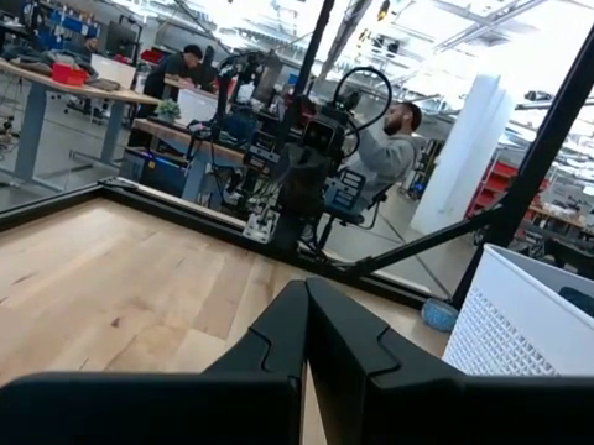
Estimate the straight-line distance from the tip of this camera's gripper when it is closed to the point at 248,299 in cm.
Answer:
48.4

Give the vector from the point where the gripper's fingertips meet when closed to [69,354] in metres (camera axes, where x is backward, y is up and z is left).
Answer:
(-0.236, -0.099, 0.208)

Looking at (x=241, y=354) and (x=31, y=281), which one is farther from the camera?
(x=31, y=281)

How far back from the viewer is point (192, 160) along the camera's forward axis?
2383 millimetres

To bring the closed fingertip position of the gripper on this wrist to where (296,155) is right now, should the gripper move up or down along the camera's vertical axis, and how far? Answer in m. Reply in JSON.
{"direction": "up", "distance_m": 0.120}

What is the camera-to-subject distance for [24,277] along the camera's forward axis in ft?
1.39

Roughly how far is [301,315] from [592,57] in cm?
77.4

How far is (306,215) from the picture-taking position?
760mm

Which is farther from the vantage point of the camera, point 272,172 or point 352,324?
point 272,172

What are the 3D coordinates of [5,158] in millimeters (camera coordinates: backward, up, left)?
(-3004, 506, 2310)

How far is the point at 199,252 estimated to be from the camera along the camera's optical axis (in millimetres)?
685

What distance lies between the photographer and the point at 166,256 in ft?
2.03

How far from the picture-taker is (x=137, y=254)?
59.2cm

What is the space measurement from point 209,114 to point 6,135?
1967 mm

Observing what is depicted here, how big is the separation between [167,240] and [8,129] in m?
3.40

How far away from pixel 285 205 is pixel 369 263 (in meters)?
0.21

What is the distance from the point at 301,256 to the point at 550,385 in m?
0.76

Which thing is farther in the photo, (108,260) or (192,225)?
(192,225)

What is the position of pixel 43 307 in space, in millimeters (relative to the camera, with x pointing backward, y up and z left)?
(-391, -87, 259)

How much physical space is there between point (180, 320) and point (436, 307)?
50.0 cm

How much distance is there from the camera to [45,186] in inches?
114.61

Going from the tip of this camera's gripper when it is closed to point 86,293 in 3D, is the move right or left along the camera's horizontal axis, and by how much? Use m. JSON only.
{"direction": "left", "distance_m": 0.245}

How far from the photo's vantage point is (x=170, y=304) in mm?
490

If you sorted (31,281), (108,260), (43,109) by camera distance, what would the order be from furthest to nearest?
(43,109)
(108,260)
(31,281)

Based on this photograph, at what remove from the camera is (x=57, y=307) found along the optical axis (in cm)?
39.9

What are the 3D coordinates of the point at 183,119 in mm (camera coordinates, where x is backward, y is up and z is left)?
(-2498, 654, 720)

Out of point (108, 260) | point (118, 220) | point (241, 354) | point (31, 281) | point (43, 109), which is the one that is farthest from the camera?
point (43, 109)
